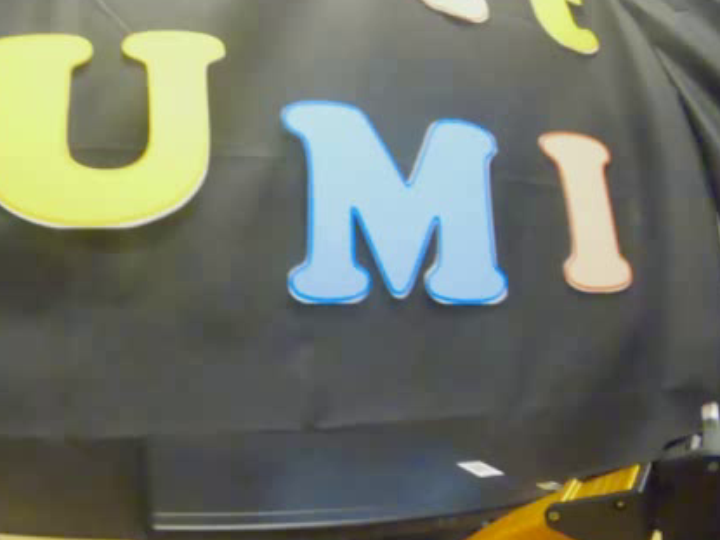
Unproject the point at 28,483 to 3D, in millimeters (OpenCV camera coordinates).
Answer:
(-404, 316, 566)

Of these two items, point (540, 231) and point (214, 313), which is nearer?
point (214, 313)

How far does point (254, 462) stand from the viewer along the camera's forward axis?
0.480 meters

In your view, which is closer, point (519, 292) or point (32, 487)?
point (32, 487)

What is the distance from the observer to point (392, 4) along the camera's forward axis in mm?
935

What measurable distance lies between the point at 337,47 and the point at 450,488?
0.738 meters

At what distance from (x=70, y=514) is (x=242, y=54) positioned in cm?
79.5

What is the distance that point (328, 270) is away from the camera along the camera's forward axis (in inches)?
30.38

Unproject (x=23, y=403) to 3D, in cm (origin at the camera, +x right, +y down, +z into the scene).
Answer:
(-41.0, 19.1, 57.6)

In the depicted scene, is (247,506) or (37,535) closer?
(247,506)

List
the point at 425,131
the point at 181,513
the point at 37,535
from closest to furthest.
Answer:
the point at 181,513
the point at 37,535
the point at 425,131

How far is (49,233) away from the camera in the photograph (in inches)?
24.16

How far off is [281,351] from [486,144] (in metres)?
0.537

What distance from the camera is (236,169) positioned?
743 mm

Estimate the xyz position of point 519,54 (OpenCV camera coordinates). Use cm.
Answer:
(38.2, -48.3, 104.5)

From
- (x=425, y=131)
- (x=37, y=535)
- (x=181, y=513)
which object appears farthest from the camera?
(x=425, y=131)

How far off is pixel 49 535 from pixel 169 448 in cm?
29.7

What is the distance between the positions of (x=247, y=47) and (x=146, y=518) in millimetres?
746

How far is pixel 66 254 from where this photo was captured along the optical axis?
0.623 meters

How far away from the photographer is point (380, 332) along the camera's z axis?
31.12 inches

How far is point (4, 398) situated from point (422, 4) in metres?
1.045

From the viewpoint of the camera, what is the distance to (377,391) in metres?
0.777

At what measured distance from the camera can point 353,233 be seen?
0.800 metres
